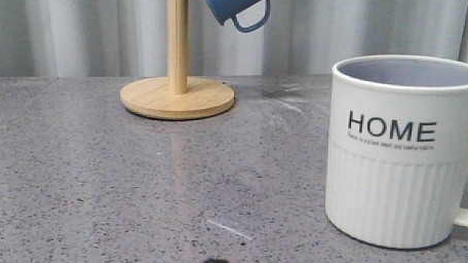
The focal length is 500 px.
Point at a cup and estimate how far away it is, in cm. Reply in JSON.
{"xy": [404, 110], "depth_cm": 26.0}
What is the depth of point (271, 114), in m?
0.533
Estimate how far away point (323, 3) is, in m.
0.695
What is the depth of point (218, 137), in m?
0.471
